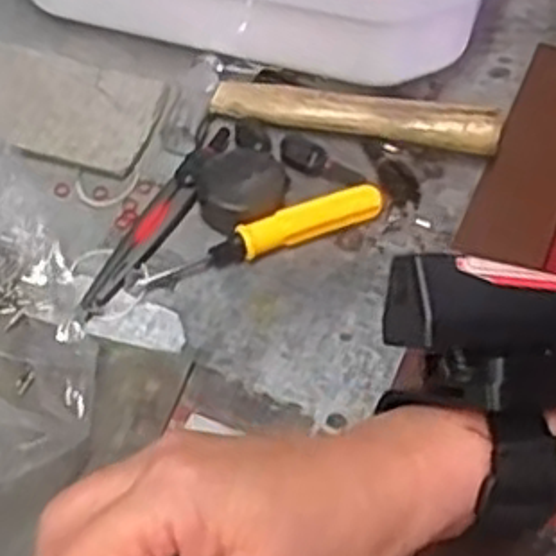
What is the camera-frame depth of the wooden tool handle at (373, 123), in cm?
50.2
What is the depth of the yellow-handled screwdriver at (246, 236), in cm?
45.9
